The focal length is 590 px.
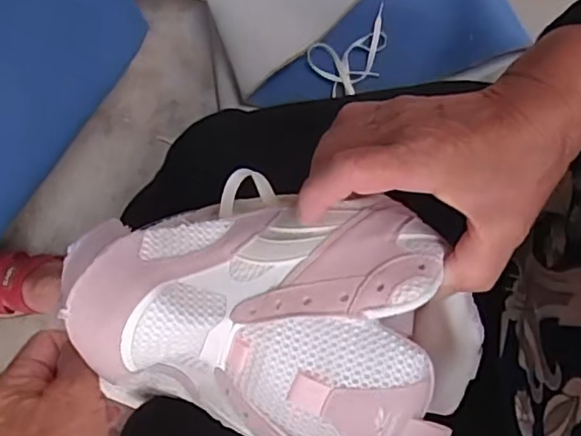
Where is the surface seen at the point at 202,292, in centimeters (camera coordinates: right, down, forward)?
(-4.5, 3.8, 29.6)

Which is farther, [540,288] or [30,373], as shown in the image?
[540,288]

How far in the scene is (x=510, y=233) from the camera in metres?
0.271

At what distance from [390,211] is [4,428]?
0.217 m

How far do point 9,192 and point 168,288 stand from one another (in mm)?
604

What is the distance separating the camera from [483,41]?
0.873 m

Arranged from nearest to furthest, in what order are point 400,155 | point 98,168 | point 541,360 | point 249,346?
point 400,155 → point 249,346 → point 541,360 → point 98,168

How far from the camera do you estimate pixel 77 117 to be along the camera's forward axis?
0.806m

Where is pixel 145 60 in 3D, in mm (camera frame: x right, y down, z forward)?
(-222, -240, 887)

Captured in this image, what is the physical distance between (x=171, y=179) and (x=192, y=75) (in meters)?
0.429

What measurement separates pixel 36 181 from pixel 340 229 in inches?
25.62

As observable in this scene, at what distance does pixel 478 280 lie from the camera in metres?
0.274

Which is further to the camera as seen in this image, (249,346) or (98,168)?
(98,168)

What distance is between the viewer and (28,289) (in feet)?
2.358

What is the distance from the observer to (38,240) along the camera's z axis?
811 millimetres

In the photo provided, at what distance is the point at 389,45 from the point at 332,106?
1.507 feet

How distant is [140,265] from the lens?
284mm

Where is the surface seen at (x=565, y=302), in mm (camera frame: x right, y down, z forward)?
(142, 44, 312)

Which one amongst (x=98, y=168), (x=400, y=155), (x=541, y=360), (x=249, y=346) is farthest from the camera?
(x=98, y=168)

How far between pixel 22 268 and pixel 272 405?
57.2 cm

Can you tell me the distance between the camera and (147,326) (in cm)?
28.1

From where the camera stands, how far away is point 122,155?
2.777 feet

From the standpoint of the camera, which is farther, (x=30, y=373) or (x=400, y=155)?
(x=30, y=373)
